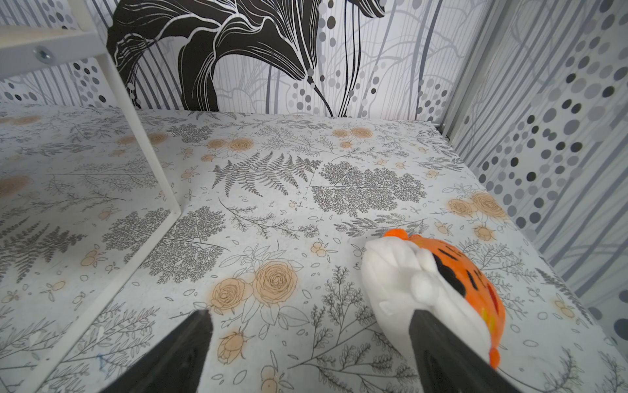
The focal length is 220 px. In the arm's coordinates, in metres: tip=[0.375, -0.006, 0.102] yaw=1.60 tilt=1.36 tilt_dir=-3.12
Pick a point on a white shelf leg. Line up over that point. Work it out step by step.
White shelf leg: pixel (136, 129)
Going straight down, the gripper lands at: (306, 382)
Offset right in the image: about -0.150 m
Offset up in the image: about 0.134 m
Image right, in the arm's axes = (cos(yaw), sin(yaw)) = (cos(1.60), sin(1.60)) = (-0.029, 1.000)
Image up, in the arm's axes = (-sin(yaw), cos(yaw)) = (-1.000, -0.029)
Move = offset right * image right + offset up * image up = -0.150 * (-0.029, 1.000) + 0.134 * (-1.000, -0.029) = (-0.130, -0.154) m
New position = tip + move = (0.375, -0.006) + (-0.130, -0.154) = (0.245, -0.160) m
Length of the move = sqrt((-0.130)^2 + (-0.154)^2) = 0.202 m
Lined up to begin with (within 0.02 m)? 0.202 >= 0.02, so no
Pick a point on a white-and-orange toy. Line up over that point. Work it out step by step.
White-and-orange toy: pixel (451, 272)
Going straight down, the gripper lands at: (306, 382)
Offset right in the image: about 0.091 m
Offset up in the image: about 0.039 m
Image right, in the arm's axes = (cos(yaw), sin(yaw)) = (cos(1.60), sin(1.60)) = (-0.029, 1.000)
Image up, in the arm's axes = (-sin(yaw), cos(yaw)) = (-1.000, -0.029)
Move = offset right * image right + offset up * image up = 0.091 * (-0.029, 1.000) + 0.039 * (-1.000, -0.029) = (-0.042, 0.090) m
New position = tip + move = (0.375, -0.006) + (-0.042, 0.090) = (0.333, 0.084) m
Length of the move = sqrt((-0.042)^2 + 0.090^2) = 0.099 m
Lined up to begin with (within 0.02 m)? 0.099 >= 0.02, so no
